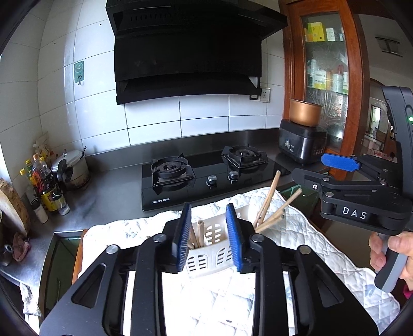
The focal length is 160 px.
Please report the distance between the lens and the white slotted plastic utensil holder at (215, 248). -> From the viewpoint of this photo, the white slotted plastic utensil holder at (215, 248) is 0.265 meters away.
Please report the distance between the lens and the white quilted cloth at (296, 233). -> From the viewpoint of this photo, the white quilted cloth at (296, 233) is 0.410 meters away.
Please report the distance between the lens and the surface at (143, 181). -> From the viewpoint of this photo, the surface at (143, 181) is 0.743 meters away.
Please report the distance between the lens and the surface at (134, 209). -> From the viewpoint of this photo, the surface at (134, 209) is 0.567 meters away.
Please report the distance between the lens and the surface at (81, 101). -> From the viewpoint of this photo, the surface at (81, 101) is 0.655 meters away.
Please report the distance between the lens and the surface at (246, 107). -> From the viewpoint of this photo, the surface at (246, 107) is 1.054 meters away.
